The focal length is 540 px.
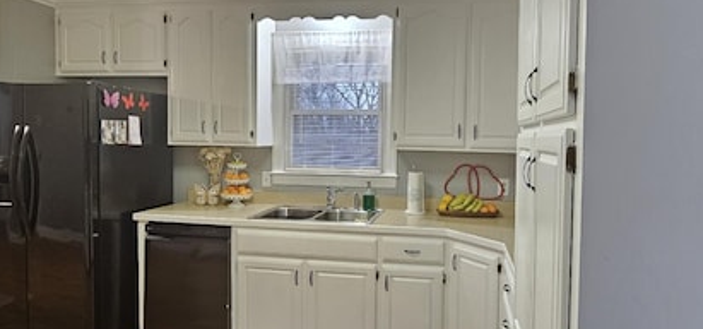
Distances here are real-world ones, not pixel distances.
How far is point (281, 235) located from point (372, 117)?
1.04 metres

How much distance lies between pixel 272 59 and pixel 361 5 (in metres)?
0.74

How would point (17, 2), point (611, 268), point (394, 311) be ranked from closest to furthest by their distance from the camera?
point (611, 268)
point (394, 311)
point (17, 2)

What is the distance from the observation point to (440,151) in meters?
3.46

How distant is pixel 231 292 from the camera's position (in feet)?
10.7

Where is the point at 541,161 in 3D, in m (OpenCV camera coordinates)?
(0.44, -0.01, 1.20)

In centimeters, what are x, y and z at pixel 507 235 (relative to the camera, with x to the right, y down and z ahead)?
(77, 35, 259)

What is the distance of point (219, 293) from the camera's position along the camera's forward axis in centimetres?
327

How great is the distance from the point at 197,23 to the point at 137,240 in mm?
1448

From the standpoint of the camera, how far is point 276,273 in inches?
125

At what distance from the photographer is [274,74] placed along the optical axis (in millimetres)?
3770

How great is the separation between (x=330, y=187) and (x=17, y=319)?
6.53ft

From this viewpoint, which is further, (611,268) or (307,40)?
(307,40)

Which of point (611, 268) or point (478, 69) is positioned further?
point (478, 69)

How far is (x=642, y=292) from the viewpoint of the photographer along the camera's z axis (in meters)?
0.81

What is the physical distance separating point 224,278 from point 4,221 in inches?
51.7

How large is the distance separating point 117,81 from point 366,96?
5.95 feet

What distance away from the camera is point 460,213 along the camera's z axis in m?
3.19

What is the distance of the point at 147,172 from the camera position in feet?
11.9

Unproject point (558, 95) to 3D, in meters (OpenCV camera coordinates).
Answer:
(0.39, -0.13, 0.98)

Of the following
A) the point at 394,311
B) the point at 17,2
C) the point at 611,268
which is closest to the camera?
the point at 611,268

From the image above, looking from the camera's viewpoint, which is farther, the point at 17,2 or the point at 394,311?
the point at 17,2

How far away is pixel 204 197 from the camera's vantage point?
149 inches
